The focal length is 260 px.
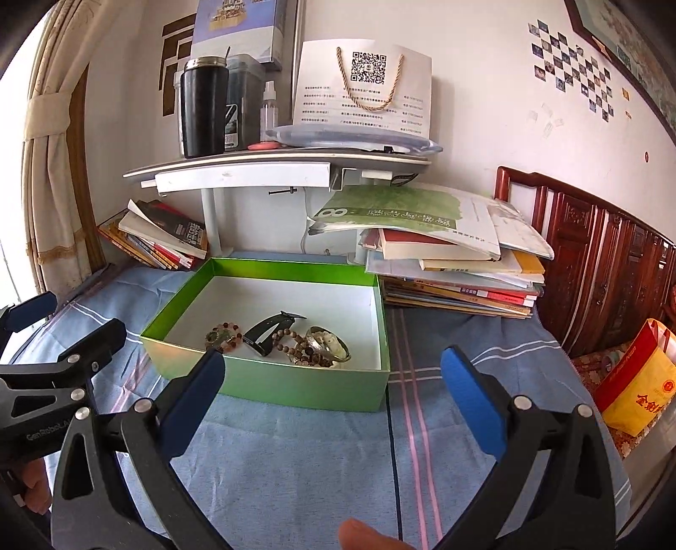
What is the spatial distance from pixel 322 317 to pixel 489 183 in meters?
0.503

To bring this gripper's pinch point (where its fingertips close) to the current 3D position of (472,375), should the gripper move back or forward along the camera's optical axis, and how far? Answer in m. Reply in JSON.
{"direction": "back", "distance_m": 0.049}

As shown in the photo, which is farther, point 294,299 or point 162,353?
point 294,299

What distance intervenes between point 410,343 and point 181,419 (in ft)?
1.065

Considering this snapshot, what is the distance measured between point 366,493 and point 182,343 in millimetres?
292

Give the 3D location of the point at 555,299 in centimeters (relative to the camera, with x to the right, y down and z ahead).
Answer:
(69.5, 7.7, 59.6)

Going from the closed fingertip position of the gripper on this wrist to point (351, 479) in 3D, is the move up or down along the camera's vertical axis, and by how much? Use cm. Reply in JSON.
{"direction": "down", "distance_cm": 15.2}

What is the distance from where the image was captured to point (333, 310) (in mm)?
406

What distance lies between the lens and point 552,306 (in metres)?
0.609

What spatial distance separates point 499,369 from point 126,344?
55.2 centimetres

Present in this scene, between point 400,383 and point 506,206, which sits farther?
point 506,206

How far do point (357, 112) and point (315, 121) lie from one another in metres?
0.074

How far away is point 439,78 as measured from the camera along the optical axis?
1.372 feet

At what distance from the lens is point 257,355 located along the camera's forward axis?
321 millimetres

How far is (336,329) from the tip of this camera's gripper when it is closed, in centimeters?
24.6

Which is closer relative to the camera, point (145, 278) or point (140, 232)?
point (140, 232)

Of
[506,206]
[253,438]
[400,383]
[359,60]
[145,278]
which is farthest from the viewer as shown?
[145,278]

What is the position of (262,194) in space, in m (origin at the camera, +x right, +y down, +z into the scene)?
(-0.169, -0.189, 0.575)

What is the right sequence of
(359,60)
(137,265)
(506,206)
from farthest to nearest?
(137,265)
(506,206)
(359,60)

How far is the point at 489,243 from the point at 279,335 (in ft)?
0.956

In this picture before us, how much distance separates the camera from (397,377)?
0.297 metres

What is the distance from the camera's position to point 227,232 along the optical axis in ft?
2.054

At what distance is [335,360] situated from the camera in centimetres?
28.7

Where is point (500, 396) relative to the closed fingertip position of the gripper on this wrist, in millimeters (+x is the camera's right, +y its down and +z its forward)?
(54, 4, -62)

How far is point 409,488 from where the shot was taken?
0.171m

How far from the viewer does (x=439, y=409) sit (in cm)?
24.5

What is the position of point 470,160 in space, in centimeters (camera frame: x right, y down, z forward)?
(31.8, -26.5, 50.4)
